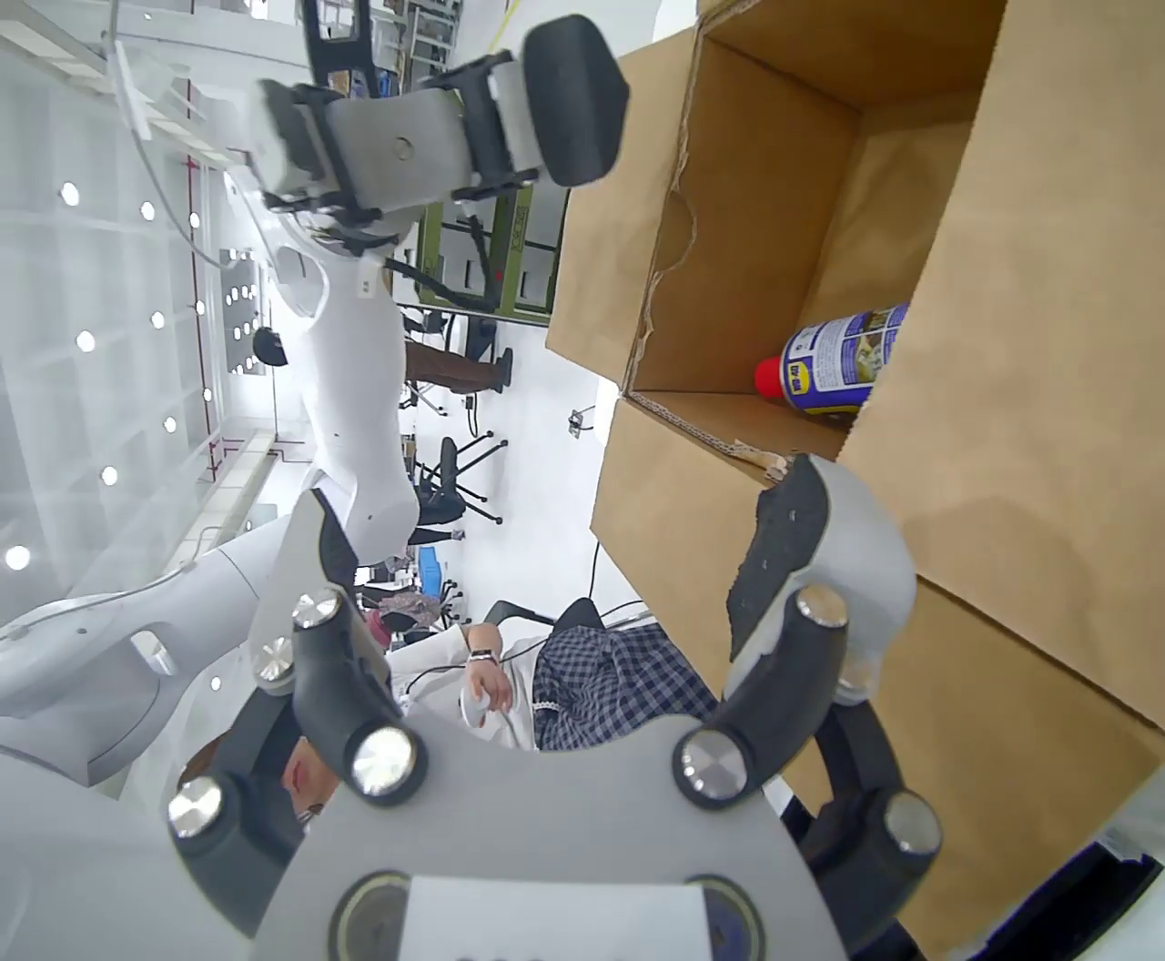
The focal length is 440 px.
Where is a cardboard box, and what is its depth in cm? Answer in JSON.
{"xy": [815, 161], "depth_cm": 30.0}
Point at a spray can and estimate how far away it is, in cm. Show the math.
Pixel: (826, 369)
Edge pixels: (826, 322), (849, 412)
Apparent span = sqrt((849 - 826)^2 + (412 - 322)^2) = 93 px
Actual span: about 6.1 cm
Distance from the camera = focal length * actual span / apparent span = 440 * 6.1 / 93 = 28.9 cm
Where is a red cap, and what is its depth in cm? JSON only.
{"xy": [766, 375], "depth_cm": 32.8}
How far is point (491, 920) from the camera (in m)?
0.044
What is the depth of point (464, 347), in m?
3.422
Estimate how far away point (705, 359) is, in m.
0.339
